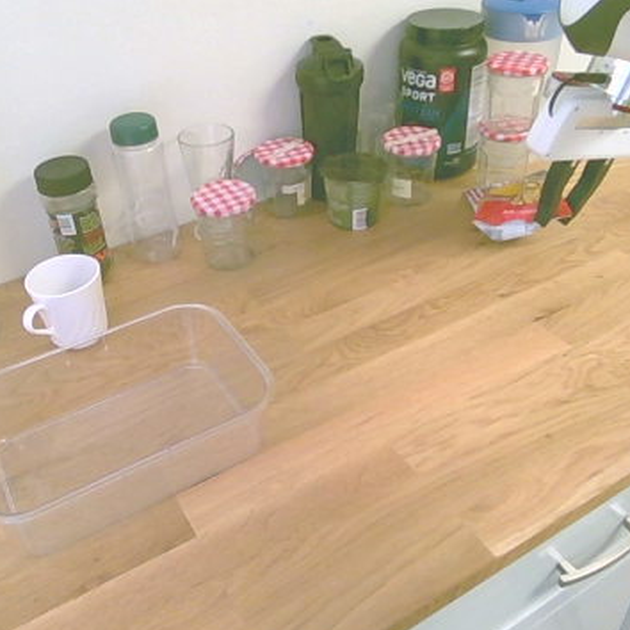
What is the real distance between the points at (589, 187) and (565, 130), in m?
0.129
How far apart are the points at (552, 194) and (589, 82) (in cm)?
13.9
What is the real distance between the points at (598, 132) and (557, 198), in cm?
8.8
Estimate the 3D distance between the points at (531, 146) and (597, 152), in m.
0.091
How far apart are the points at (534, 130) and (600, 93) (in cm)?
7.8
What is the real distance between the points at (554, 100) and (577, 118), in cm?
3.5
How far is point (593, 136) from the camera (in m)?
0.783
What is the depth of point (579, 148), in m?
0.785
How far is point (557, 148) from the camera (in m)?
0.768
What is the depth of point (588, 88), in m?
0.752
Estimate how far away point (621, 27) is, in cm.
61.6
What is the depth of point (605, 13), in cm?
60.5
